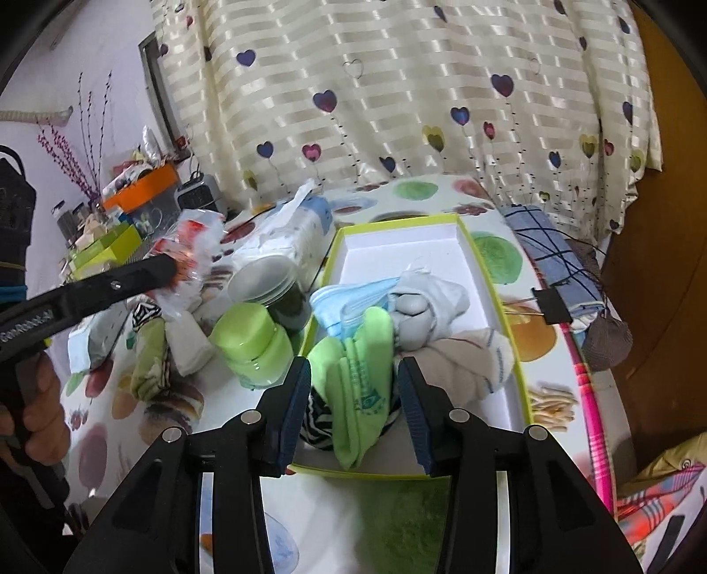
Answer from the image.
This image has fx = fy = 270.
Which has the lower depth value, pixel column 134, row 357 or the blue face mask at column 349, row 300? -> the blue face mask at column 349, row 300
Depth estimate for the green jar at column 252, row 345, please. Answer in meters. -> about 0.188 meters
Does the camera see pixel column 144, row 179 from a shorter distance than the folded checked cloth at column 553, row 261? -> no
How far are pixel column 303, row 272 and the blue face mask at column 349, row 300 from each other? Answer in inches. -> about 3.7 inches
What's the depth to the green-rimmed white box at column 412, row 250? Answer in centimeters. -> about 32.5 centimeters
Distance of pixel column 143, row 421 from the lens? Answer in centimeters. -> about 20.9 centimeters
